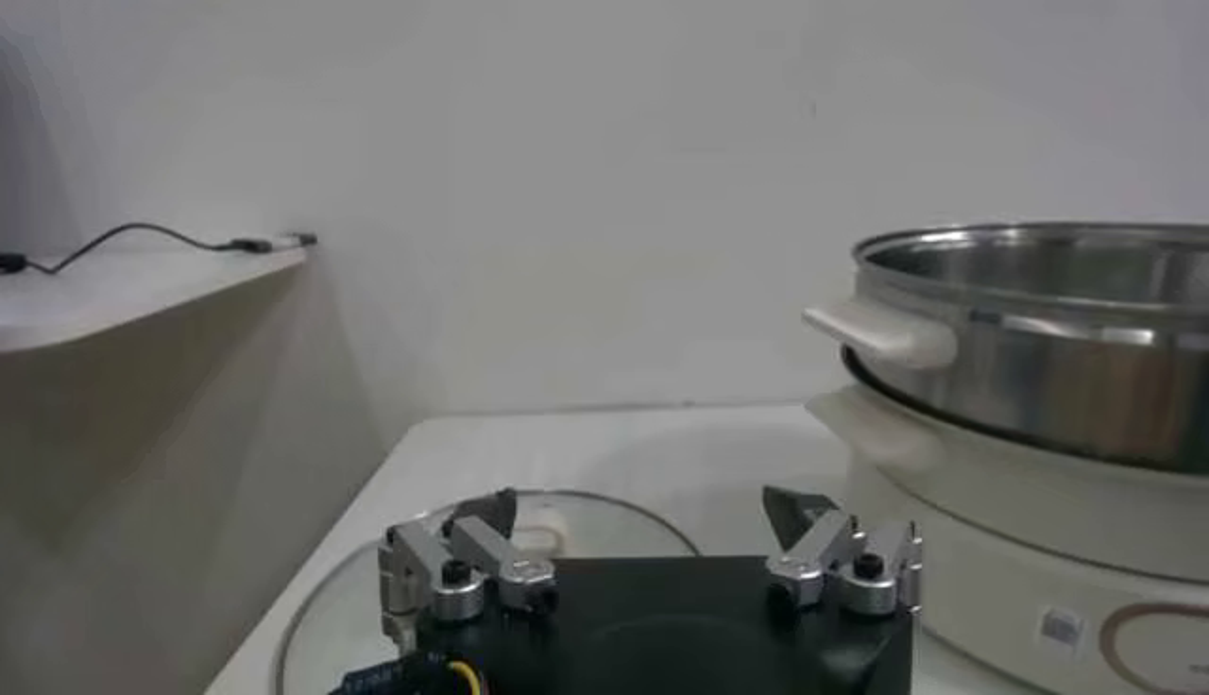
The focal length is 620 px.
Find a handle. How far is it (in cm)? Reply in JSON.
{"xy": [903, 339], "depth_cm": 31.2}
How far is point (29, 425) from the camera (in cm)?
75.7
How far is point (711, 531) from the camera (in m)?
0.496
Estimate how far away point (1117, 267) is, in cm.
46.7
